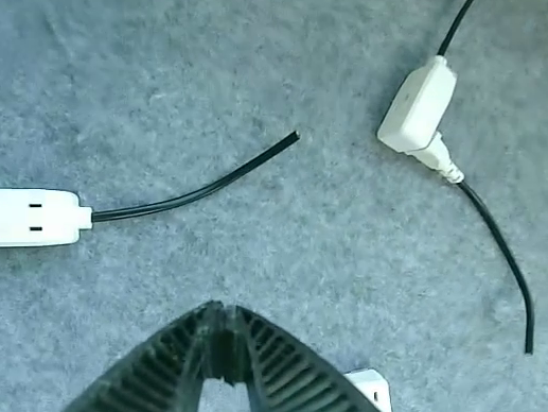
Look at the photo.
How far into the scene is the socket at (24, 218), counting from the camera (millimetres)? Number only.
243
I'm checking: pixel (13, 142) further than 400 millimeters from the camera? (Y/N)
N
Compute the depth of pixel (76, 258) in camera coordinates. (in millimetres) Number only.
265
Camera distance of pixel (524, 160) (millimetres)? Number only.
325
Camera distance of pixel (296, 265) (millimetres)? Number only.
291
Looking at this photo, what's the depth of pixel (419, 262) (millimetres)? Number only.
308
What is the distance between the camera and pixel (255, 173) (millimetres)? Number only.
287
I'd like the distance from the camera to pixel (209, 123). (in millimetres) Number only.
282
